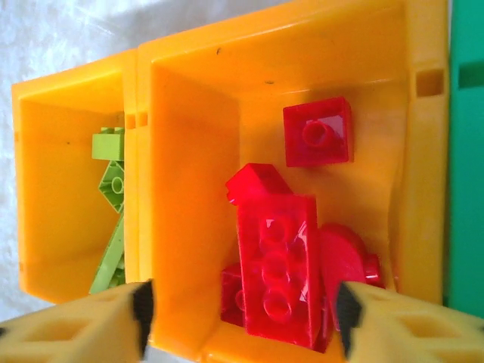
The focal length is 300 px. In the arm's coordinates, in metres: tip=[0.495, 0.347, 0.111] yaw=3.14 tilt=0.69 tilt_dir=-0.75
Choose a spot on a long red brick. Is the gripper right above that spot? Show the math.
Long red brick: at (277, 268)
Where the gripper would land: (289, 267)
Offset right in the picture ≈ -0.006 m
Offset up in the picture ≈ -0.001 m
Picture right, in the arm's axes = (cos(yaw), sin(yaw)) = (cos(3.14), sin(3.14)) = (-1.000, 0.002)
Picture up, in the arm's axes = (-sin(yaw), cos(yaw)) = (-0.002, -1.000)
Move = offset right × picture right + offset up × picture up = -0.006 × (-1.000, 0.002) + (-0.001) × (-0.002, -1.000) = (0.006, 0.001) m
New position = tip + move = (0.495, 0.347) + (0.006, 0.001) = (0.501, 0.348) m
Distance to move = √(0.006² + 0.001²) = 0.006 m
Lined up (within 0.02 m)? 0.006 < 0.02, so yes
